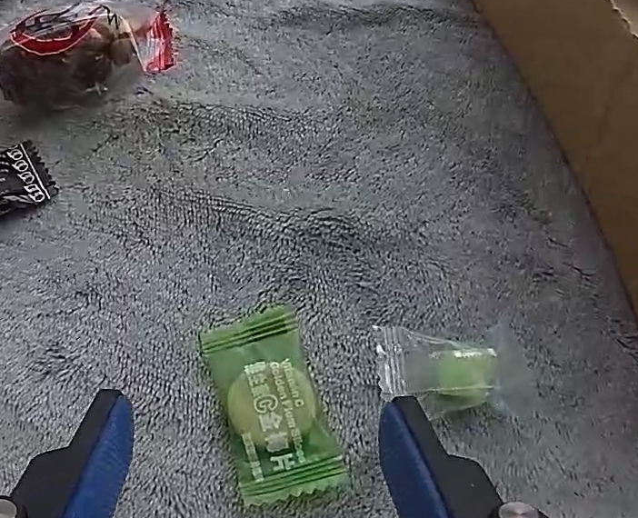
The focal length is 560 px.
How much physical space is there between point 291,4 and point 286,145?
76 millimetres

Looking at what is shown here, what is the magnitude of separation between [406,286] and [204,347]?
0.056 meters

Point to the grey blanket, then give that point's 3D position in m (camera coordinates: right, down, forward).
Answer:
(247,144), at (-0.022, -0.035, 0.170)

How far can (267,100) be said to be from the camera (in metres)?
0.181

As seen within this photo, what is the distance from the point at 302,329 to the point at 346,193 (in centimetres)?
4.5

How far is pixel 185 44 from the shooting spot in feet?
0.630

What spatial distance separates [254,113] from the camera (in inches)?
6.96

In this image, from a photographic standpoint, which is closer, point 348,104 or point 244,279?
point 244,279

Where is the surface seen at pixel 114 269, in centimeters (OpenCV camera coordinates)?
(-5.5, 0.3, 14.4)

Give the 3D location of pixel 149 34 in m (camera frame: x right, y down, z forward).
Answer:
(-0.051, -0.071, 0.160)

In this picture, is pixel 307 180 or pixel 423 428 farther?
pixel 307 180

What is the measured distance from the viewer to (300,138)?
0.569 ft

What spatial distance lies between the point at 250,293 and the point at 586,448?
100 millimetres

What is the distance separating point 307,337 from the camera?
0.141 m

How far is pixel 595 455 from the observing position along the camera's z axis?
132 mm

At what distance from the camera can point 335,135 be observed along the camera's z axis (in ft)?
0.575

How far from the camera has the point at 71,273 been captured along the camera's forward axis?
0.465 feet

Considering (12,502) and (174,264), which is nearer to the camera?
(12,502)
